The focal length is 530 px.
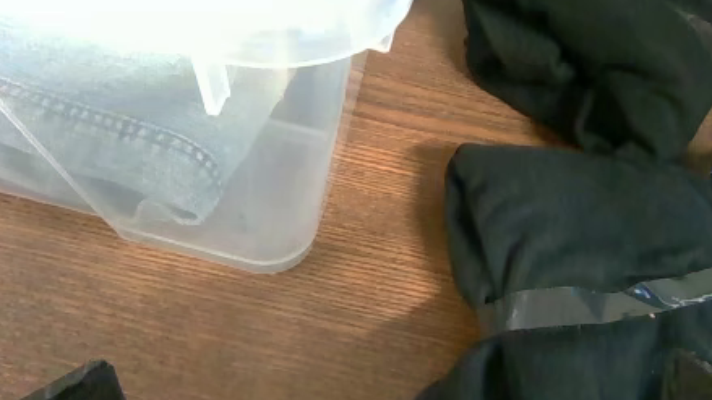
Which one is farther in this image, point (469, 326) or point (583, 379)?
point (469, 326)

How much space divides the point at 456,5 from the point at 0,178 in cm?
24.3

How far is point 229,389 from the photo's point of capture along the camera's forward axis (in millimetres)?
181

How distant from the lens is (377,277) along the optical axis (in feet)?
0.683

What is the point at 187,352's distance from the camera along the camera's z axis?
0.611 ft

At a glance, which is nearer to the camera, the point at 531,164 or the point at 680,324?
the point at 680,324

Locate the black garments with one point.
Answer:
(596, 224)

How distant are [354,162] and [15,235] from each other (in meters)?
0.137

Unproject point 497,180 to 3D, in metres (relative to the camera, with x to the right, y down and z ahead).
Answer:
(0.054, -0.007, 0.200)

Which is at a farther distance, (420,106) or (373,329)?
(420,106)

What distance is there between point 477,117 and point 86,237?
0.181m

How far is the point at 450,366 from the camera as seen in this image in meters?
0.192

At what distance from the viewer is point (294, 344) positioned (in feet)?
0.627

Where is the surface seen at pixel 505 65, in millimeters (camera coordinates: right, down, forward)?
(70, -63, 242)

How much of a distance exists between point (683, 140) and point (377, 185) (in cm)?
13.2

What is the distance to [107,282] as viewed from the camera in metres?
0.197

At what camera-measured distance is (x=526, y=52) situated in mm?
232

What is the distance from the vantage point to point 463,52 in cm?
28.3
